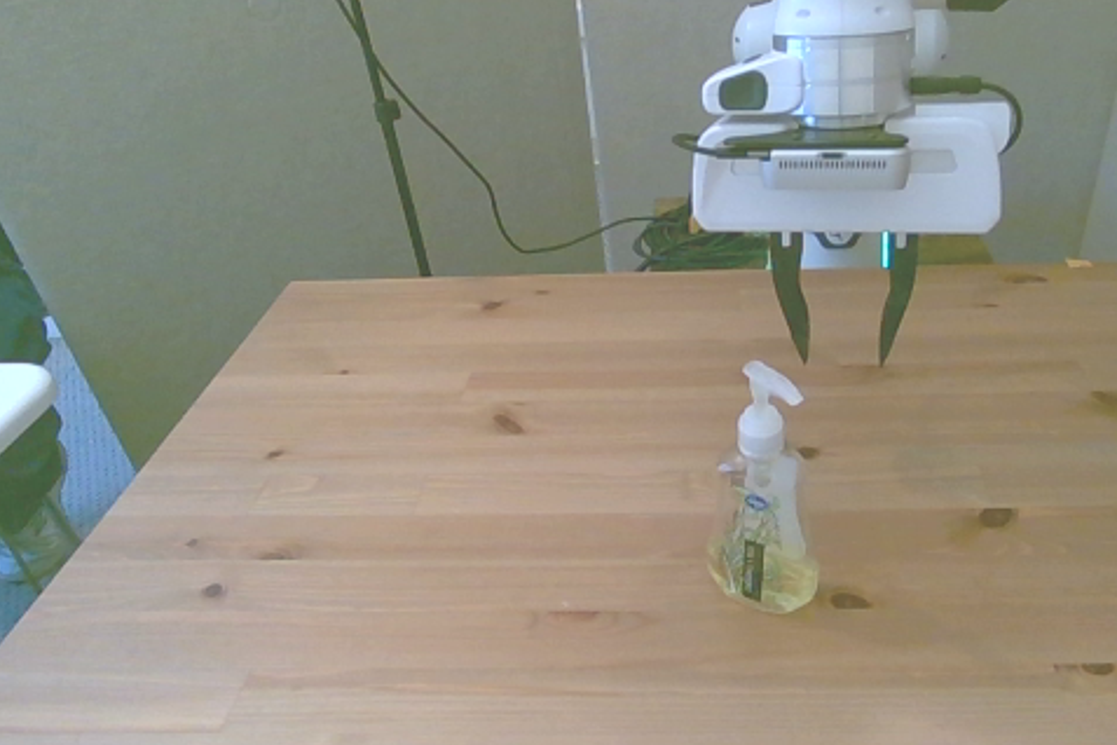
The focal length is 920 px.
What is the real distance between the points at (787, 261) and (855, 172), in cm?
7.7
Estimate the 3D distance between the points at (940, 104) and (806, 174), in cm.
9.1
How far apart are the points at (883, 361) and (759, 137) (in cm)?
17.6
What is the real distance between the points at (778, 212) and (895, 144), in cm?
8.5
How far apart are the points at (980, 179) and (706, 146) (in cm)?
17.0
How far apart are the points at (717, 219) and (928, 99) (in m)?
0.152
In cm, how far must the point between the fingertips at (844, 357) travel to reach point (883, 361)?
3.0
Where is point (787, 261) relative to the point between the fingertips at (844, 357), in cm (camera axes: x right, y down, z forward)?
-4.2, -6.5, -3.0
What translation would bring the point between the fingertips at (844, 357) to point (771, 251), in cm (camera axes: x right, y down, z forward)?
-5.3, -7.1, -3.0
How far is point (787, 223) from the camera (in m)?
0.601
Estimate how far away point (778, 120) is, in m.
0.568
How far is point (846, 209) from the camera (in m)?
0.588
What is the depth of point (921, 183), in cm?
57.1
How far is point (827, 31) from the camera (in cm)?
52.5
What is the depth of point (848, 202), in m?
0.586
